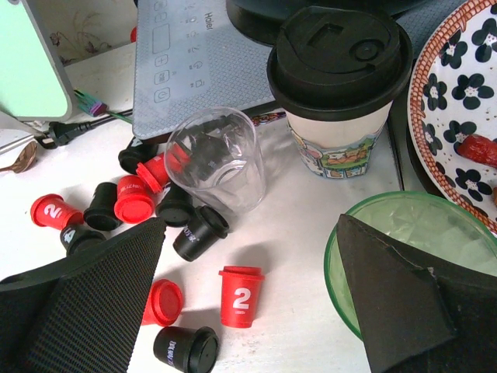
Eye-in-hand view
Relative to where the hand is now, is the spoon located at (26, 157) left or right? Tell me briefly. Relative to the gripper, the spoon located at (26, 157) is on the left.
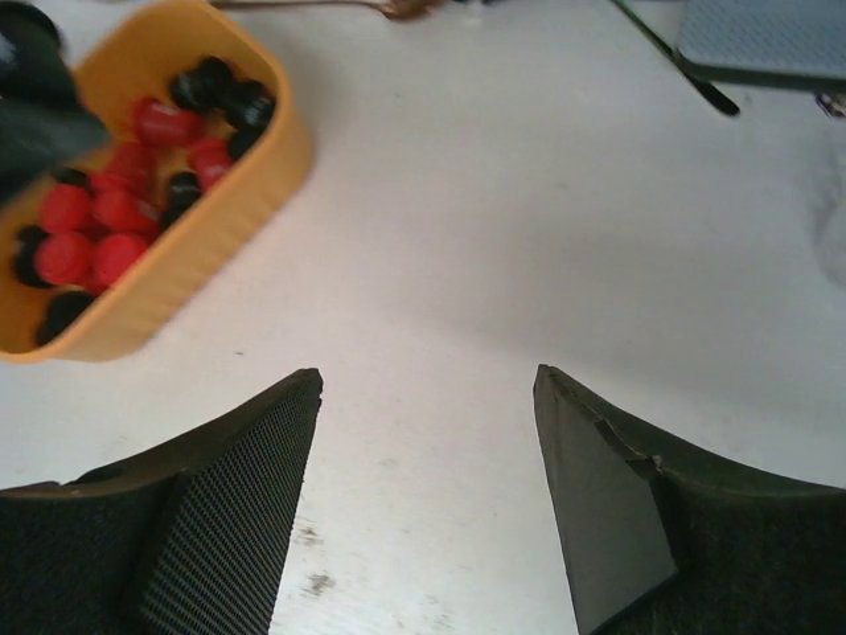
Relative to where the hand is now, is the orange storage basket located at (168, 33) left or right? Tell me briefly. Relative to the gripper, the orange storage basket located at (168, 33) is on the left.
